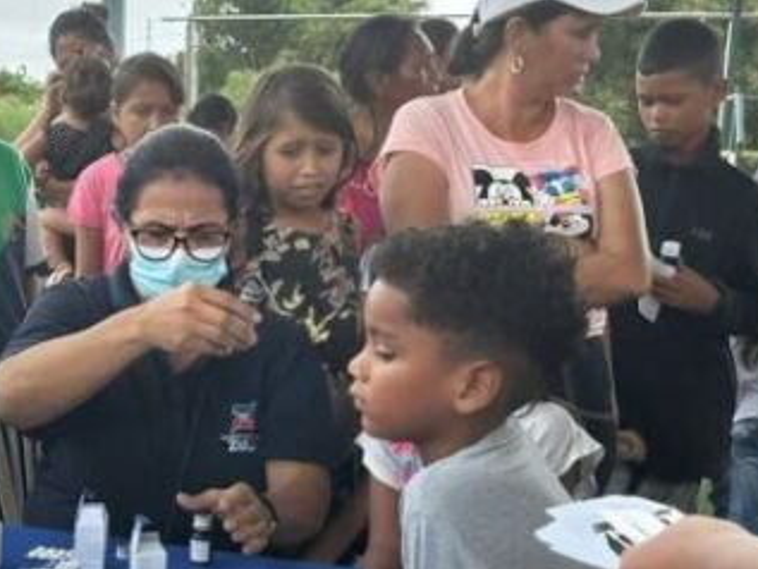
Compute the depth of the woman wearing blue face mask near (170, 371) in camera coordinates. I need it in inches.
Around 115.9 inches.

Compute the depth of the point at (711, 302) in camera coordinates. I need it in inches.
Around 150.0 inches.

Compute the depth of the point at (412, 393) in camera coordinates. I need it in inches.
Around 91.0 inches.

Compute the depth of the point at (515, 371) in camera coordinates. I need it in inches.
Around 91.2 inches.

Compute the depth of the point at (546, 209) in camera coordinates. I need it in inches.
Around 125.0 inches.

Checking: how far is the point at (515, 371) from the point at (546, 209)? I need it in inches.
Around 36.7 inches.

